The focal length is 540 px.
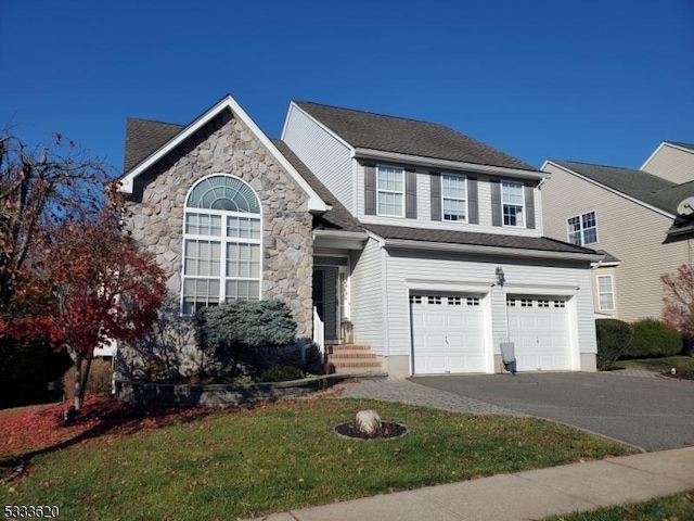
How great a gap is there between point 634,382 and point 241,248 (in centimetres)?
1079

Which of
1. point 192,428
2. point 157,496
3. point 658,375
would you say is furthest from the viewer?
point 658,375

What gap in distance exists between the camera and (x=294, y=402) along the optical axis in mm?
10438

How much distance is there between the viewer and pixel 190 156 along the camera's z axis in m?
13.3

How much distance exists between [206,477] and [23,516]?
1.76 meters

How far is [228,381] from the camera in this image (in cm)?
1146

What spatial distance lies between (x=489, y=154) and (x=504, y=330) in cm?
695

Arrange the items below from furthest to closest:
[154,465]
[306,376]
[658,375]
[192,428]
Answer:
1. [658,375]
2. [306,376]
3. [192,428]
4. [154,465]

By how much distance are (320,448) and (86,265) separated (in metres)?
4.52

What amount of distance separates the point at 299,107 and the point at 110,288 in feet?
45.8

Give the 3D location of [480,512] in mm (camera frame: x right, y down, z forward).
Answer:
(1231, 2317, 4918)

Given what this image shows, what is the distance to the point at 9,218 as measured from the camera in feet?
21.1

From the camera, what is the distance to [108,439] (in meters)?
8.23

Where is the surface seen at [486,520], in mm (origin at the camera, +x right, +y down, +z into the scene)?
(1236, 2304, 4746)

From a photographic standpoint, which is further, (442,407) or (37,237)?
(442,407)

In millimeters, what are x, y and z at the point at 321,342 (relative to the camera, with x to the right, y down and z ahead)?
(-652, 2094, 13688)

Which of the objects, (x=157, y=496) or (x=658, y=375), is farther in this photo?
(x=658, y=375)

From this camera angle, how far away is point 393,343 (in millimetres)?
14180

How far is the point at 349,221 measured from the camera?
52.6 ft

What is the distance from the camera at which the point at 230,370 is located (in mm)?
12570

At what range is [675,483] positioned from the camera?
5707 mm

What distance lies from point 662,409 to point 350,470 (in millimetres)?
7276

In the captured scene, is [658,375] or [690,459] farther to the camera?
[658,375]
